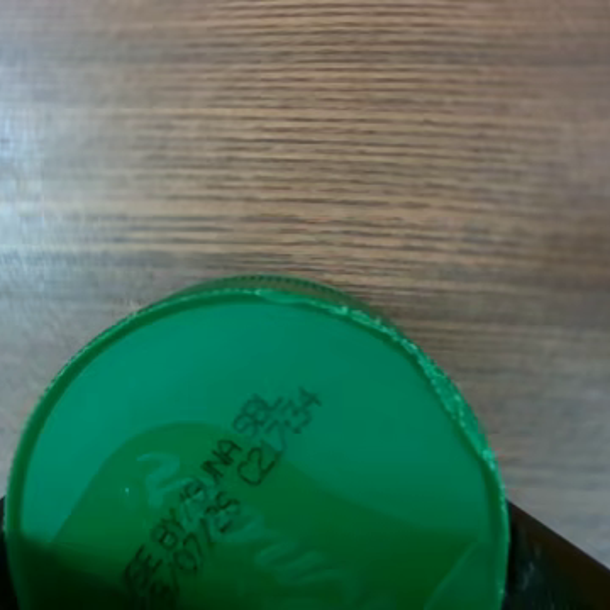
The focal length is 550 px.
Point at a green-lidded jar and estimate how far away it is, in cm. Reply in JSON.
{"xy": [255, 471], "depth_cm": 6.5}
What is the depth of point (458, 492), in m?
0.06
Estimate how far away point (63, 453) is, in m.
0.07
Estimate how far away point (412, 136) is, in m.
0.15
